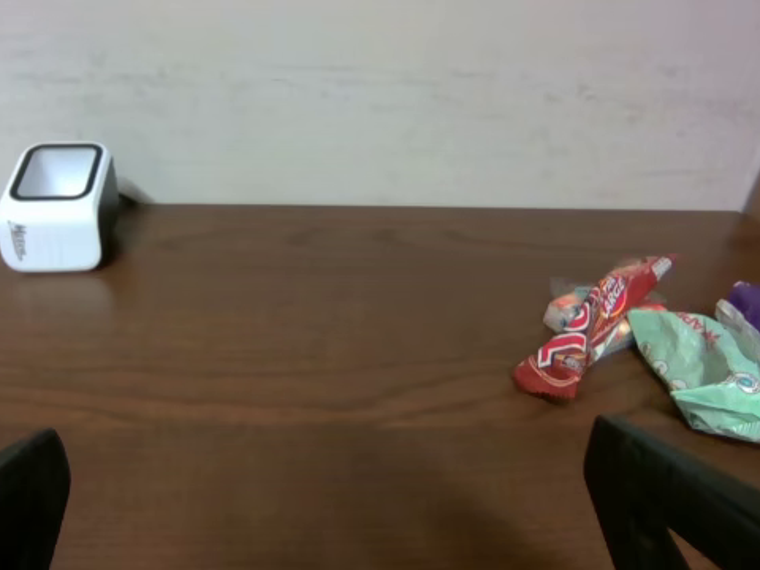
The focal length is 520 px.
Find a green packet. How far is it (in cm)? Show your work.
Position in the image: (738, 402)
Opposite edges: (685, 418), (743, 356)
Size in pixels = sqrt((743 - 685)**2 + (418 - 356)**2) = 85 px
Physical size ~ 5.1 cm
Distance = focal length * physical size / size in pixels = 520 * 5.1 / 85 = 31.2 cm
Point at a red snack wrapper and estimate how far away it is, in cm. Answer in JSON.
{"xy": [548, 372], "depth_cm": 33.5}
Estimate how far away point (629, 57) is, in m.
0.537
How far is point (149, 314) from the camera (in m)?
0.416
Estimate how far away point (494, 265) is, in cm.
50.0
